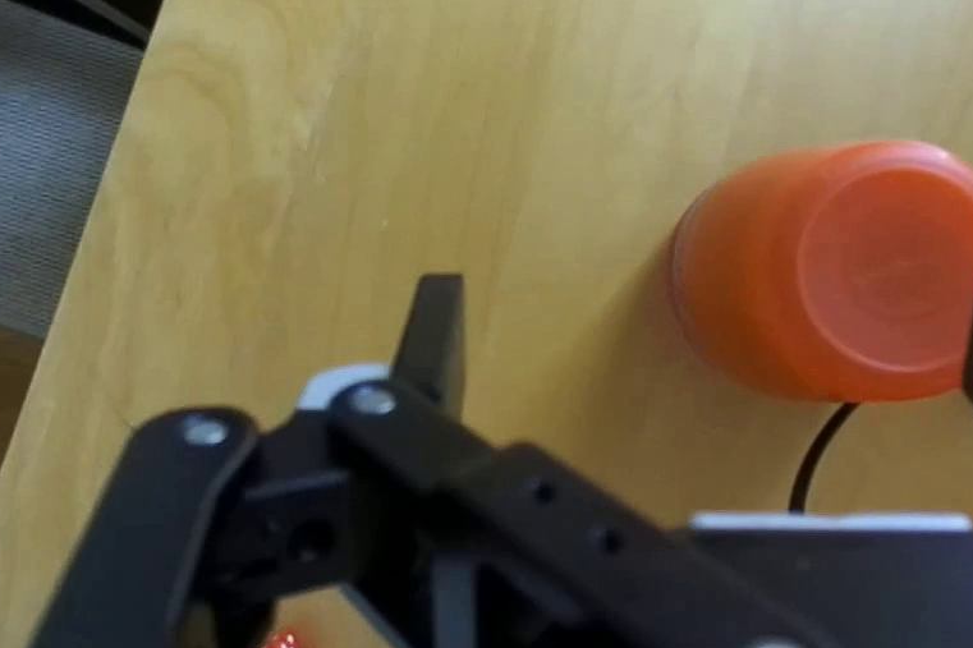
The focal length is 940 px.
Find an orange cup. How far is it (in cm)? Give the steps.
Location: (841, 246)
Edges: (849, 145), (849, 400)
Apparent size = 400 - 145 = 255 px
Physical size ~ 5.4 cm
Distance from the camera = focal length * physical size / apparent size = 940 * 5.4 / 255 = 19.9 cm
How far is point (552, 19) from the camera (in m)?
0.322
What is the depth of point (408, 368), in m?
0.126
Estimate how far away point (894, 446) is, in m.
0.307
